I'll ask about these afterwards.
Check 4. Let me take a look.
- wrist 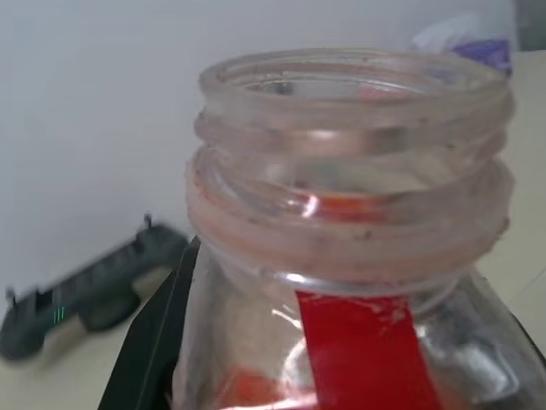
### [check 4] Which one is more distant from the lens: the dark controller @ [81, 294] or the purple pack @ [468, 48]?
the purple pack

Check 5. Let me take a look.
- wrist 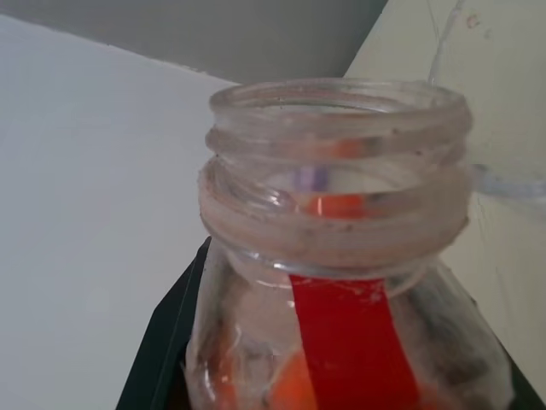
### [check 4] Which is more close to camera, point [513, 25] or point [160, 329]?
point [160, 329]

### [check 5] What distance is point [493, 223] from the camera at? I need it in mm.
approx. 264 mm

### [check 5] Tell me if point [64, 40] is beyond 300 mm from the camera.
yes

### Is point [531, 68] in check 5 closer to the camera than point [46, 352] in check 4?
yes

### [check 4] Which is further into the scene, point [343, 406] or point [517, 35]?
point [517, 35]

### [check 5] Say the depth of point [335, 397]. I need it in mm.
approx. 67 mm

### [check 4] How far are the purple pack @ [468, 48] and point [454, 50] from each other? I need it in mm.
approx. 24 mm

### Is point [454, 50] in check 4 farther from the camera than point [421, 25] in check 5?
yes

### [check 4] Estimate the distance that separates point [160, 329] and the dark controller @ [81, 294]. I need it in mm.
approx. 431 mm

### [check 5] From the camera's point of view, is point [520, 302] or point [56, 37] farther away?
point [56, 37]

